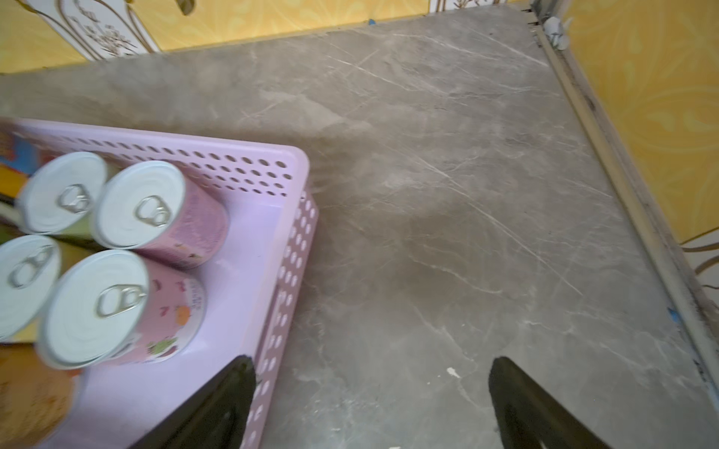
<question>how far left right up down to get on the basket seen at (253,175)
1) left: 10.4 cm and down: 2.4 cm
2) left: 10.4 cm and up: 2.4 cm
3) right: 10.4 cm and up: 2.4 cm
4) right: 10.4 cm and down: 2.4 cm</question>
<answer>2</answer>
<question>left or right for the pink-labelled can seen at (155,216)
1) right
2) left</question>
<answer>2</answer>
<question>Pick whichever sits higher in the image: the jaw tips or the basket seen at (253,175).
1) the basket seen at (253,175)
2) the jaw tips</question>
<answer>1</answer>
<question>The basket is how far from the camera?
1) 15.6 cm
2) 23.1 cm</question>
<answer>2</answer>
